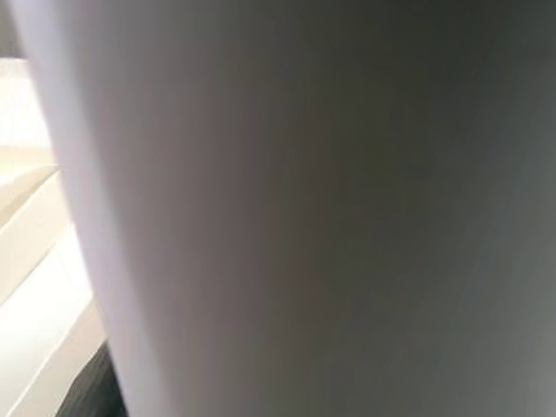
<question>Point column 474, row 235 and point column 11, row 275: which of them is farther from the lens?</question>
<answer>point column 11, row 275</answer>
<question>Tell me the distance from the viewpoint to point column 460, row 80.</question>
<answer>4.3 cm</answer>
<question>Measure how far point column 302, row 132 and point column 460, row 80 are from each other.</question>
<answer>1.3 cm</answer>
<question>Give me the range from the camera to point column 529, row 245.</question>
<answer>4.9 cm</answer>
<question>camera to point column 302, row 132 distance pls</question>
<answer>4.5 cm</answer>
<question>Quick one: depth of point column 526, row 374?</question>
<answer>5.5 cm</answer>
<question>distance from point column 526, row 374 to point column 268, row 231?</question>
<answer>3.1 cm</answer>
